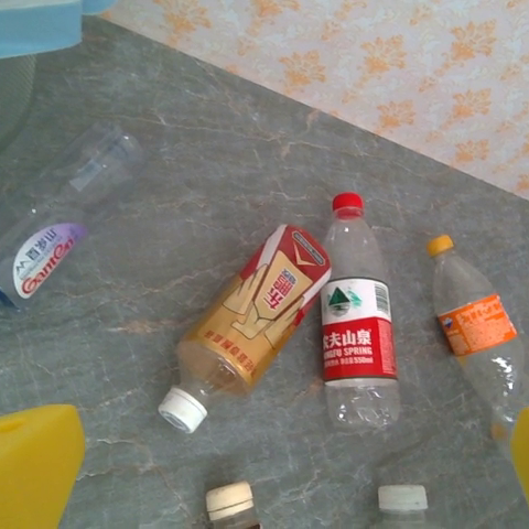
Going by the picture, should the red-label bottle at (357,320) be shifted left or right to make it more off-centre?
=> right
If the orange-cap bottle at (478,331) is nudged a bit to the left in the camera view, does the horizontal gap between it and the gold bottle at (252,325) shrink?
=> yes
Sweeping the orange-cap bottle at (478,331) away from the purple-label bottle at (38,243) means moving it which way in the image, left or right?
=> right
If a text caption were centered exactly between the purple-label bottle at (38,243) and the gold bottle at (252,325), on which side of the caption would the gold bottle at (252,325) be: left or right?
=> right
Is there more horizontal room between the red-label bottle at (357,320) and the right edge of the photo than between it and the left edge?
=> no
